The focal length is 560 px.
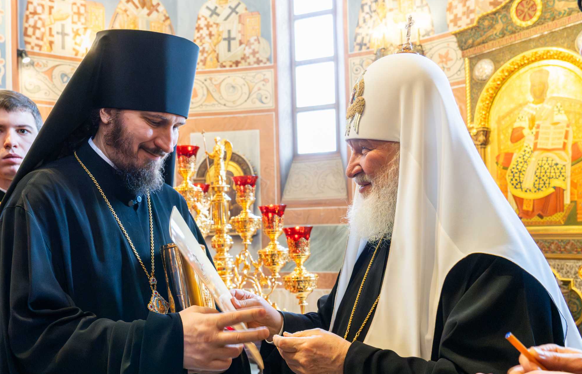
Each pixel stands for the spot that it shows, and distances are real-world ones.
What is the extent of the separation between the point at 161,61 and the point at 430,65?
116 cm

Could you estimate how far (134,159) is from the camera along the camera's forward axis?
2.31 meters

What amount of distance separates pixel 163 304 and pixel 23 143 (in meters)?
1.11

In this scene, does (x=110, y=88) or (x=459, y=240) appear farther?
(x=110, y=88)

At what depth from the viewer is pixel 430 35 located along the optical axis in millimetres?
8724

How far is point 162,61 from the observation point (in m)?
2.48

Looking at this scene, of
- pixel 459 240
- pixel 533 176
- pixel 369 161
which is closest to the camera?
pixel 459 240

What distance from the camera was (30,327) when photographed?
1.80 m

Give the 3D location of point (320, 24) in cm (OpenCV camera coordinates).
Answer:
(55, -306, 1060)

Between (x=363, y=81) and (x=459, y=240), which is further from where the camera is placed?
(x=363, y=81)

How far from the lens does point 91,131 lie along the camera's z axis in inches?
95.0

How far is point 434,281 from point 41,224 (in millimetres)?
1367

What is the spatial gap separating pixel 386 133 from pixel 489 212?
53 centimetres

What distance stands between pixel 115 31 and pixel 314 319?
5.00ft

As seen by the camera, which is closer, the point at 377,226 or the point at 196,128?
the point at 377,226

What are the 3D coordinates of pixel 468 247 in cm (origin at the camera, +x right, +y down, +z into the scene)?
(54, 19, 174)

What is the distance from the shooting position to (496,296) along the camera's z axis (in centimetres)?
163

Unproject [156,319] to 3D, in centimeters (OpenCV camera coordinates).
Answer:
(-43, 42, 176)

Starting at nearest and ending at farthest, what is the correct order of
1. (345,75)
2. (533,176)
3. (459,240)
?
(459,240) → (533,176) → (345,75)

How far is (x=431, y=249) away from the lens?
1891 millimetres

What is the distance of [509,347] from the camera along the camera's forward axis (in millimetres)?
1605

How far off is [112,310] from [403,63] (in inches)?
55.9

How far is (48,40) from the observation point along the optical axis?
9.18m
